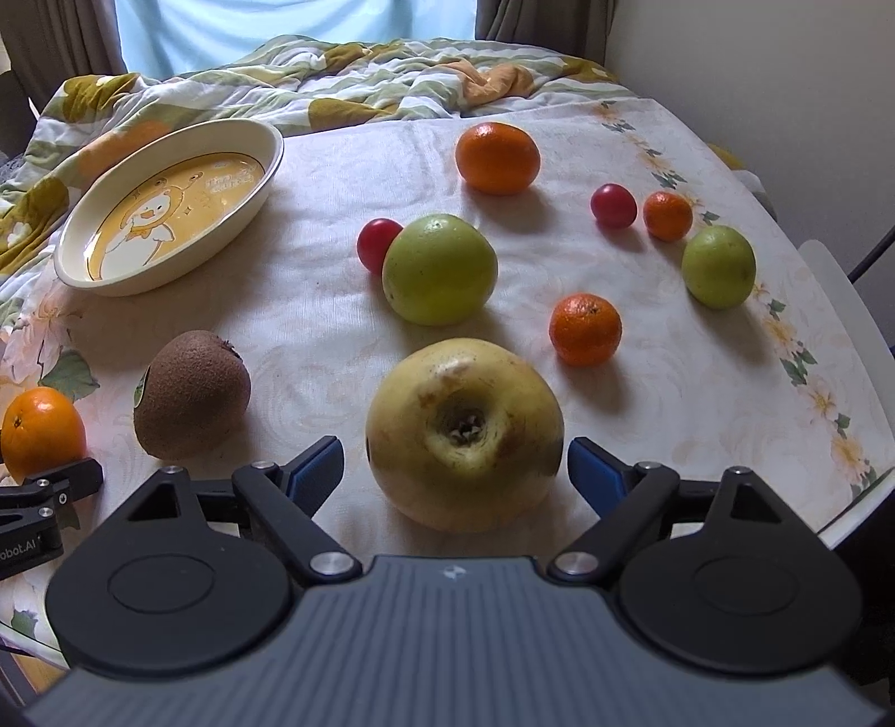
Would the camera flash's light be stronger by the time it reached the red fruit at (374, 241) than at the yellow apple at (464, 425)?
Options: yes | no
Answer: no
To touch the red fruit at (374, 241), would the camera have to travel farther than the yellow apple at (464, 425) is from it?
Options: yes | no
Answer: yes
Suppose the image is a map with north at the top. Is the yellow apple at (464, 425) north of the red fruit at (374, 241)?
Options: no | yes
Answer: no
